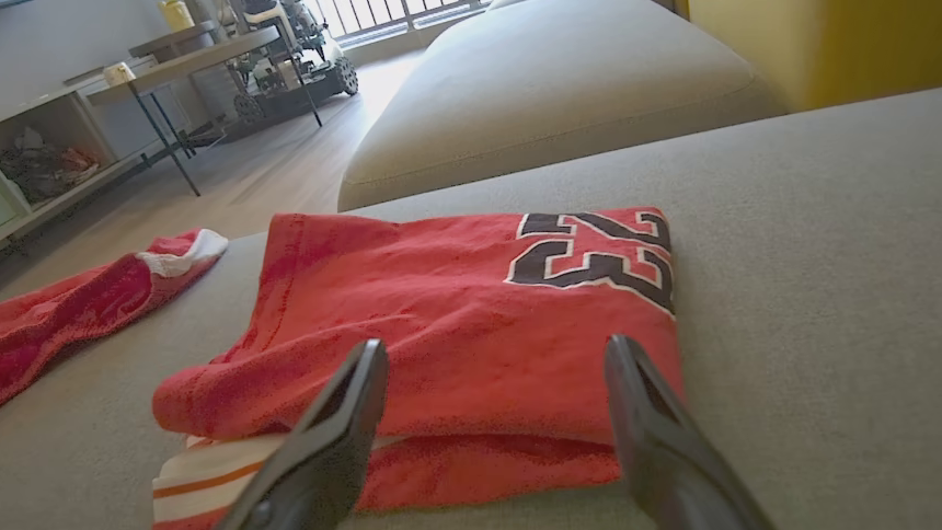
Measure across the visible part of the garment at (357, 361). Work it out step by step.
Physical size ≈ 20.9 cm
Edge pixels: (157, 391), (673, 316)
Size in the image = sqrt((673 - 157)^2 + (391 - 316)^2) = 521 px
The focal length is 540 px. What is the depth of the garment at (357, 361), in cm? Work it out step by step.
Depth = focal length * physical size / size in the image = 540 * 20.9 / 521 = 21.7 cm
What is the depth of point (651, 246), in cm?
24.3
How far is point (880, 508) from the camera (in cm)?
15.7
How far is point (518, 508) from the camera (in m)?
0.19
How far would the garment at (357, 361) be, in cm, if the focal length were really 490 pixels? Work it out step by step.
Depth = focal length * physical size / size in the image = 490 * 20.9 / 521 = 19.7 cm
